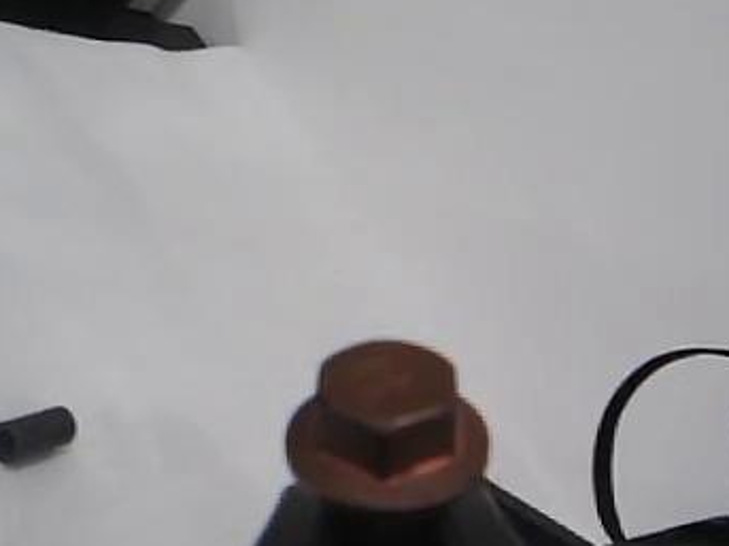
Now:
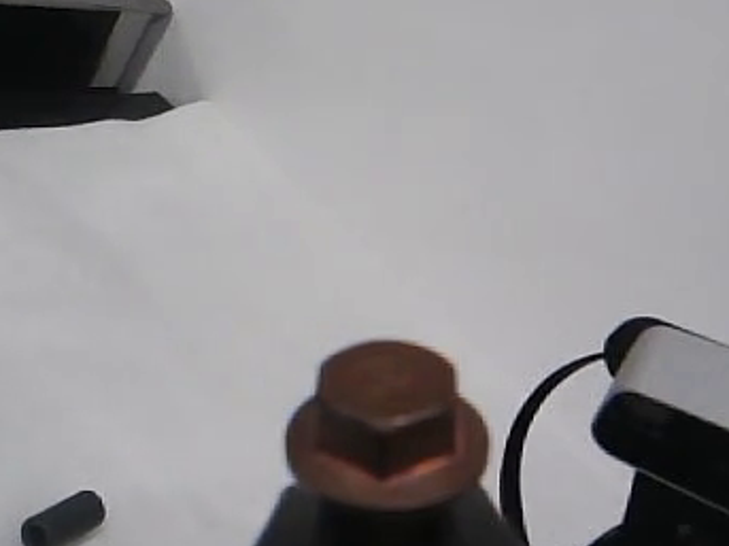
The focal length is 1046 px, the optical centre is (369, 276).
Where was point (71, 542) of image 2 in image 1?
[40, 454]
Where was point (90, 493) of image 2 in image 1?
[64, 410]
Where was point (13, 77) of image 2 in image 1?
out of view
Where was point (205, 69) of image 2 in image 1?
[245, 14]
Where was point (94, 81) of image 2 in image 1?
[132, 2]
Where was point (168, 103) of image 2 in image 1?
[202, 40]
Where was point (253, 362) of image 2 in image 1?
[243, 313]
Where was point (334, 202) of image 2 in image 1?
[346, 174]
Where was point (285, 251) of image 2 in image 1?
[291, 212]
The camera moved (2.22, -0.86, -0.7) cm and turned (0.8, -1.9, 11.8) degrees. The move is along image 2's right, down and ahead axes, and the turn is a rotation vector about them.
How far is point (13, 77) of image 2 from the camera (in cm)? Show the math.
Match in image 1: out of view, so can't triangulate
Depth by eye: about 74.8 cm
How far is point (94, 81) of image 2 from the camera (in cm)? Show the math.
Match in image 1: (132, 2)
Lens distortion: small
Corrected for the turn = (132, 2) rotated by (-0.8, 1.9, -11.8) degrees = (120, 70)
Parallax in x = 120 - 94 = 26 px
Pixels from centre = 120 - 369 = -249 px
Depth = (focal length * move right - pixels from centre * move ahead) / parallax = (1046 * 2.22 - (-249) * (-0.7)) / 26 = (2322.12 - 174.3) / 26 = 2147.82 / 26 = 82.6 cm
